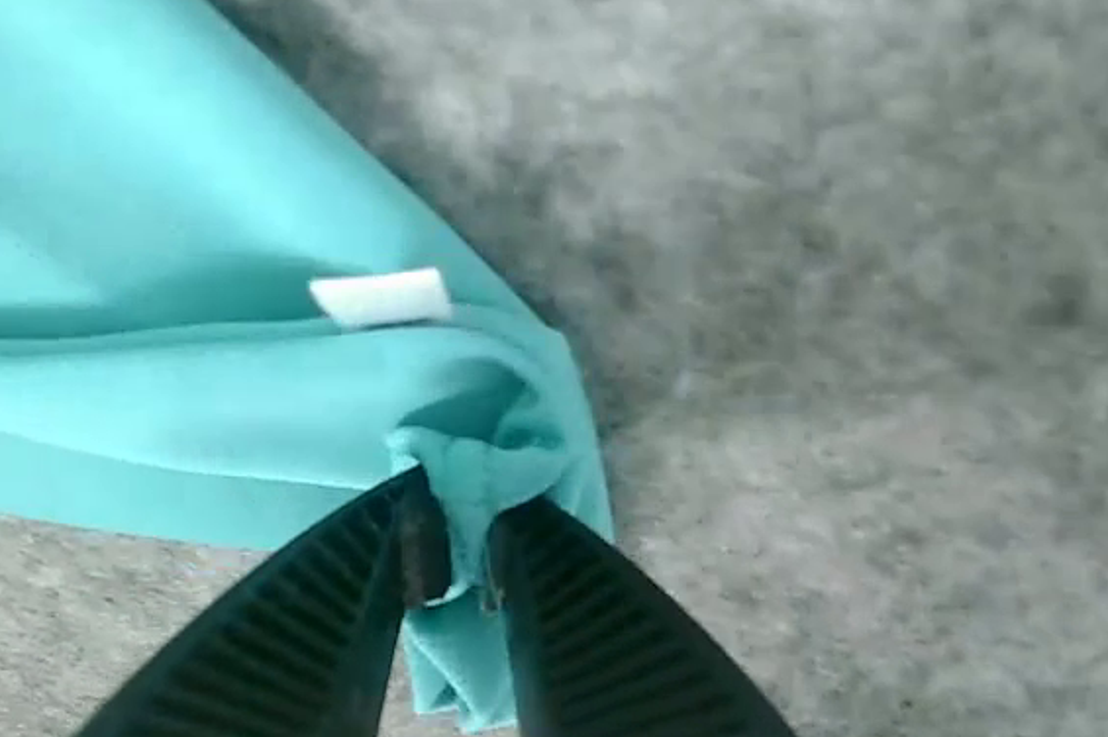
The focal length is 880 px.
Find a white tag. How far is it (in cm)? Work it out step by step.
Pixel: (379, 296)
Opposite edges: (317, 305), (448, 292)
Apparent size = sqrt((448 - 317)^2 + (305 - 292)^2) = 132 px
Real size ≈ 1.8 cm
Distance from the camera = focal length * real size / apparent size = 880 * 1.8 / 132 = 12.0 cm
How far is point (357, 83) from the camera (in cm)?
10.8
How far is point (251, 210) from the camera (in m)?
0.112
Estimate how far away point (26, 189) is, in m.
0.115
